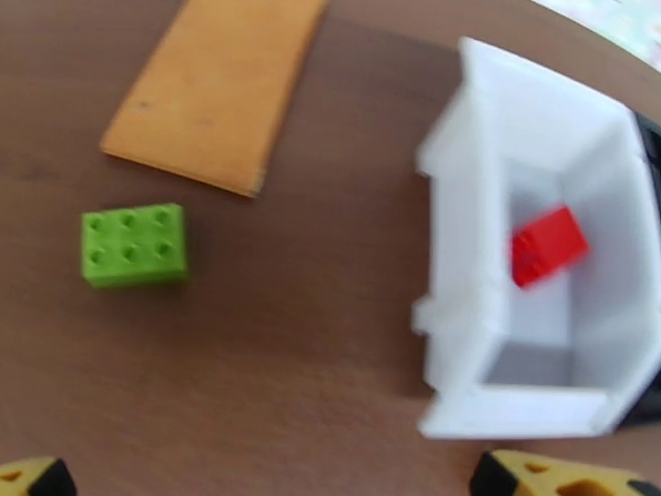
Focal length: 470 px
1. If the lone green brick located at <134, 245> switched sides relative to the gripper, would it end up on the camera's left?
No
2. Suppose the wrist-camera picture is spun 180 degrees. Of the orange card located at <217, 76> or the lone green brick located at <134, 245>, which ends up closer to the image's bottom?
The orange card
